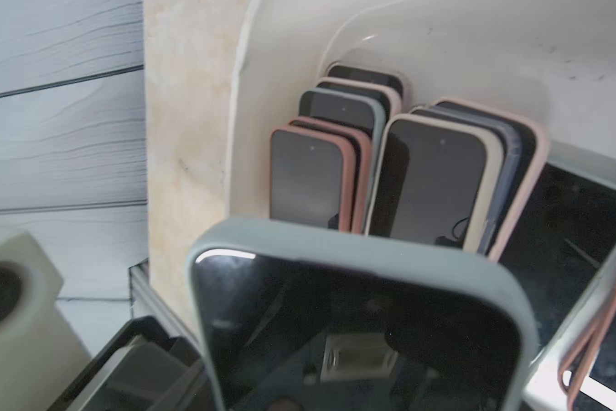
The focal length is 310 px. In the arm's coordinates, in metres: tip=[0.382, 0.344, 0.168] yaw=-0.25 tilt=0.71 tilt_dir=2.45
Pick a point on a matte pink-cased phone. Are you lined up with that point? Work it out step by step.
Matte pink-cased phone: pixel (337, 129)
Spot straight below the gripper: (473, 231)
Offset right in the image ≈ -0.072 m
Offset up in the image ≈ 0.062 m
Image right, in the arm's axes = (cos(yaw), sin(yaw)) = (cos(-0.25), sin(-0.25)) = (0.969, -0.247)
Image up, in the arm's axes = (-sin(yaw), cos(yaw)) = (0.247, 0.969)
Move = offset right × image right + offset up × image up = -0.072 × (0.969, -0.247) + 0.062 × (0.247, 0.969) = (-0.054, 0.078) m
Target = tip + move = (0.382, 0.344) + (-0.054, 0.078) = (0.328, 0.422) m
Length of the move = √((-0.054)² + 0.078²) = 0.095 m
Lined up (within 0.02 m)? 0.095 ≥ 0.02, so no
